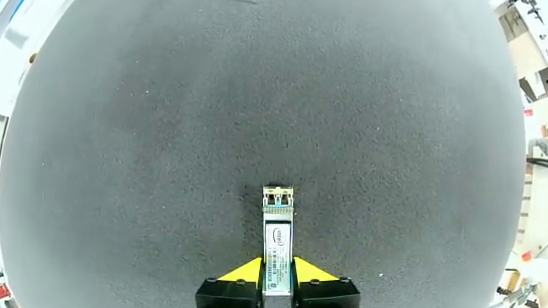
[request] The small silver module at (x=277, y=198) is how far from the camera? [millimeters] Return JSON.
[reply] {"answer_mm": 100}
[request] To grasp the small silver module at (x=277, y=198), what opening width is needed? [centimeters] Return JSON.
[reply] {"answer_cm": 1.3}
